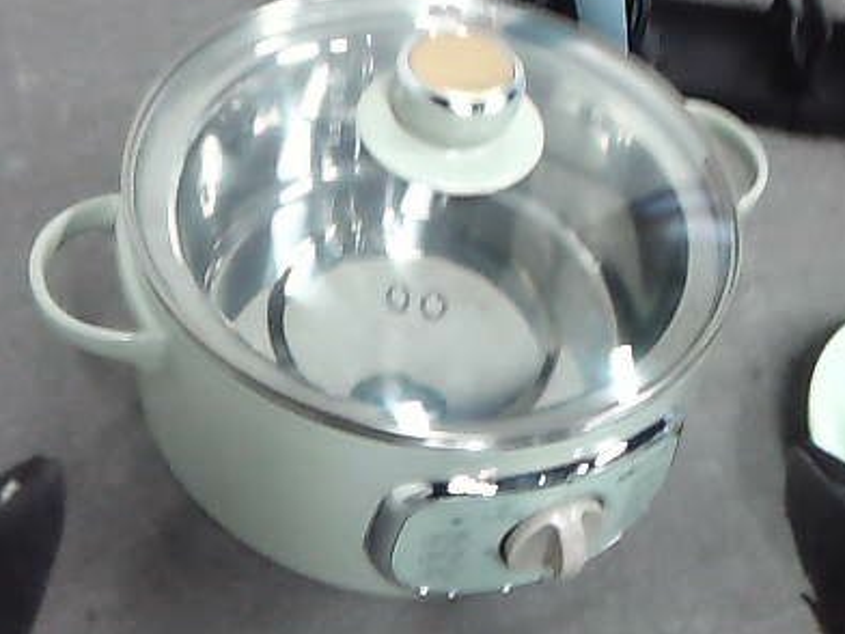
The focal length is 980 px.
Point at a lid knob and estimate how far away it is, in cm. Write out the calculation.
Position in the image: (458, 95)
Edges: (391, 89), (524, 89)
Apparent size = 524 − 391 = 133 px
Real size ≈ 4.8 cm
Depth = focal length × real size / apparent size = 980 × 4.8 / 133 = 35.4 cm
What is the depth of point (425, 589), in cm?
36.5
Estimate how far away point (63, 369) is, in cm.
47.3
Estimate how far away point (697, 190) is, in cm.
42.2
